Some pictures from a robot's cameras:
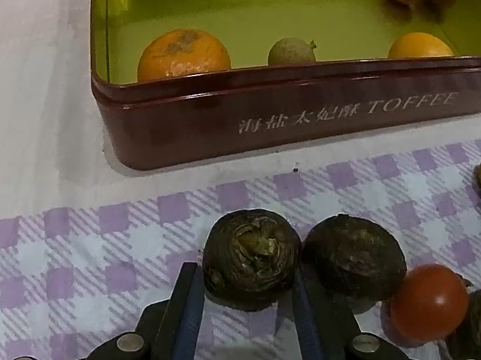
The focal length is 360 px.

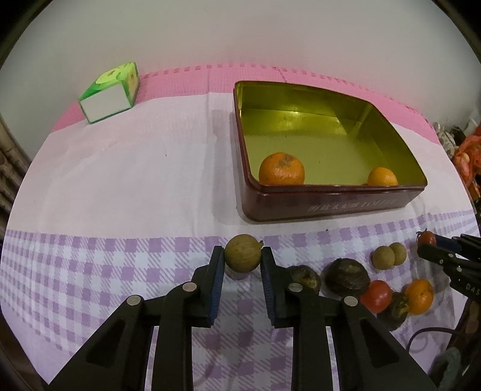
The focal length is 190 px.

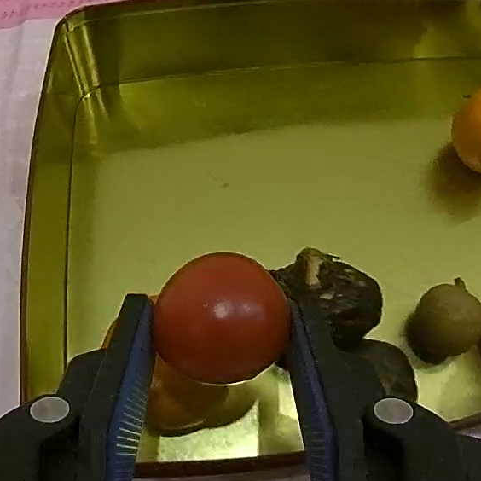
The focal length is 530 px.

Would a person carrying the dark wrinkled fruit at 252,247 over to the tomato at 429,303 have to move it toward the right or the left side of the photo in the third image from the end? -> right
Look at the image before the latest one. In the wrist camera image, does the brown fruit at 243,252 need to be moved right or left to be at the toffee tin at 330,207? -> right
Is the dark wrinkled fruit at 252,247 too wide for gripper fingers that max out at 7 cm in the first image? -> no
